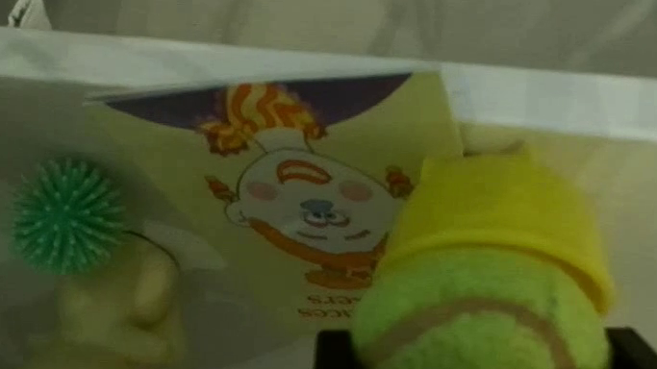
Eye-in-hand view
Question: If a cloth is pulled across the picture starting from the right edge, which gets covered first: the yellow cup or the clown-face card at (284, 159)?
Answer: the yellow cup

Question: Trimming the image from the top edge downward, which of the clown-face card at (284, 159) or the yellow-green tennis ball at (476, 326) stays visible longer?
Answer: the yellow-green tennis ball

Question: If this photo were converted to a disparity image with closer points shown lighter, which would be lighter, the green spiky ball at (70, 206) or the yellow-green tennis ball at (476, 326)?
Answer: the yellow-green tennis ball

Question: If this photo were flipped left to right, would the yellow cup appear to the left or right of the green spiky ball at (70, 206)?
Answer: left

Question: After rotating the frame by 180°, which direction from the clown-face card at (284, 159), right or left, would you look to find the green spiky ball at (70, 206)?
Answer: right

